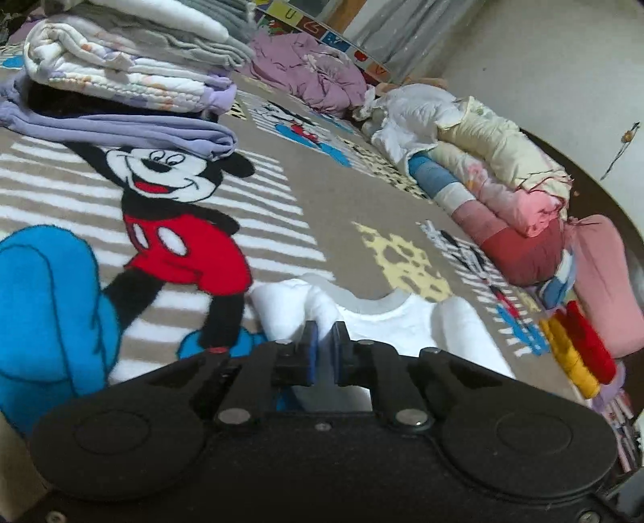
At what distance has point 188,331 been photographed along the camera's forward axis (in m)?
0.135

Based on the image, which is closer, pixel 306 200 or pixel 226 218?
pixel 226 218

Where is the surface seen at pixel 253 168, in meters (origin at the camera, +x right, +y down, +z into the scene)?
(-0.078, -0.101, 0.317)

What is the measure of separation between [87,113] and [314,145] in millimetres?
448

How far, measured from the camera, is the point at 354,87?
1.233 m

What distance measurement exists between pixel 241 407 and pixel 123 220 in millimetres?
157

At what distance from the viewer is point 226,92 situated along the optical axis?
0.281 m

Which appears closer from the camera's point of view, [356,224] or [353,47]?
[356,224]

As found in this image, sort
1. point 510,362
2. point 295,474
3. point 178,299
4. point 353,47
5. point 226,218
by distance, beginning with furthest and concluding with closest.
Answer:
1. point 353,47
2. point 510,362
3. point 226,218
4. point 178,299
5. point 295,474

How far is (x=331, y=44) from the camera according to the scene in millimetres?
1313

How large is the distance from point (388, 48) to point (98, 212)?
182.4 centimetres

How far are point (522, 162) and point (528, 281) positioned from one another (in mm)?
337

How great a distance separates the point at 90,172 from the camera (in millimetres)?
169

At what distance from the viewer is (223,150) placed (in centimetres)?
28.5

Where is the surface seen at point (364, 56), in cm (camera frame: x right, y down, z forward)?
(23.2, -115.5, 142.0)

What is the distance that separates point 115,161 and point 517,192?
2.839 feet

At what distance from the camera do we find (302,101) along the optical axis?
43.83 inches

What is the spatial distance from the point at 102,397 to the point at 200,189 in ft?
0.685

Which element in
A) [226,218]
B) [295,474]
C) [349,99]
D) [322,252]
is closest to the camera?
[295,474]

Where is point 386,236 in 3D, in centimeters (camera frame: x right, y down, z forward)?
(8.4, -3.1, 39.7)

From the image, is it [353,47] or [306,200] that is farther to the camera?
[353,47]

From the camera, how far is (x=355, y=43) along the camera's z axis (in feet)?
4.483

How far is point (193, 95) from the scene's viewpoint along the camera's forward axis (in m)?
0.248
